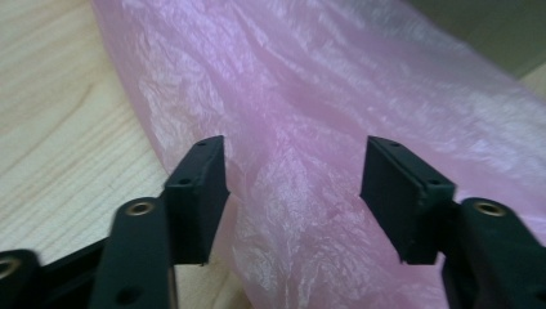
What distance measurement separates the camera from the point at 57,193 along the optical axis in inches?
4.56

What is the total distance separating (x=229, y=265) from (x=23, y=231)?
0.084 meters

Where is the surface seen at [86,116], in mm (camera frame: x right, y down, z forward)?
(-90, -18, 134)

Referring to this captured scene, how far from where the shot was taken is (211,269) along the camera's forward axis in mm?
101

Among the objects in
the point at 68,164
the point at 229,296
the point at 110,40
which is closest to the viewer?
the point at 229,296

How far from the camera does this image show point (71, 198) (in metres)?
0.115

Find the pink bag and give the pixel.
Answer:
(335, 129)

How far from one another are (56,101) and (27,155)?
30mm

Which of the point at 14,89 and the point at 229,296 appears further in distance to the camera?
the point at 14,89

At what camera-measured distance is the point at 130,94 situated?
0.132 m

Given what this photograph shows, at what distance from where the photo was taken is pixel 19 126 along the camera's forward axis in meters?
0.128

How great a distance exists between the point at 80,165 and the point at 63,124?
0.083 ft

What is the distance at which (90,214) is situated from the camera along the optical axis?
0.372 ft

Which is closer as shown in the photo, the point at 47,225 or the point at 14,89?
the point at 47,225

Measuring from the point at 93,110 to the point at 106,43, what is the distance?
0.124 ft

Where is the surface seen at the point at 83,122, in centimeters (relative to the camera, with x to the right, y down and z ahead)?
(-9.1, -1.5, 13.2)

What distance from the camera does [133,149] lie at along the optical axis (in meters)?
0.129

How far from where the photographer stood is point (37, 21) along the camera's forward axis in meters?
0.160
